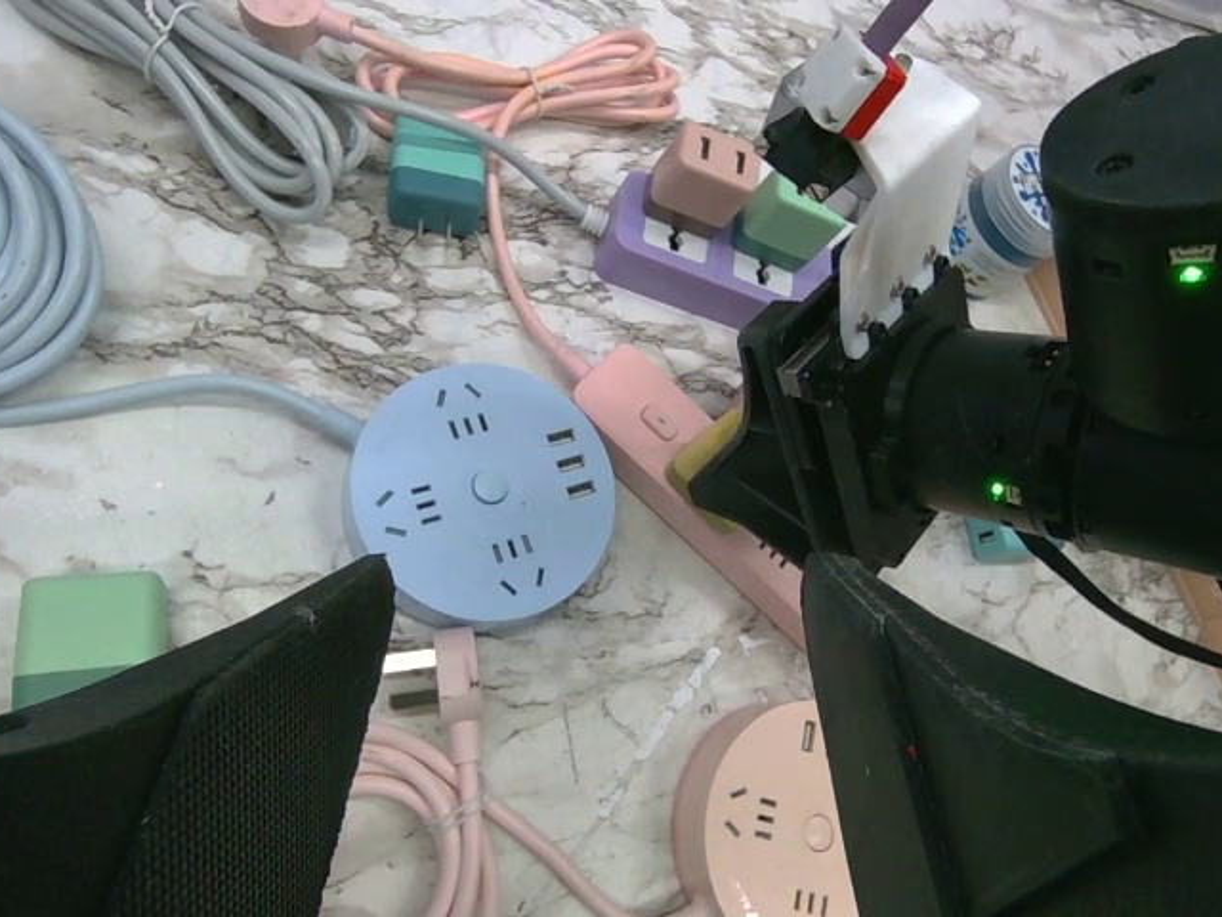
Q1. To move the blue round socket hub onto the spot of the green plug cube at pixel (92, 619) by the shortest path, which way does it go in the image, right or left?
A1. Left

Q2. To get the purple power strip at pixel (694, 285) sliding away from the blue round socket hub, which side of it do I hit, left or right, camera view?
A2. Left

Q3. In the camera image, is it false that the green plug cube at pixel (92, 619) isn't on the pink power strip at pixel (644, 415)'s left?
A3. Yes

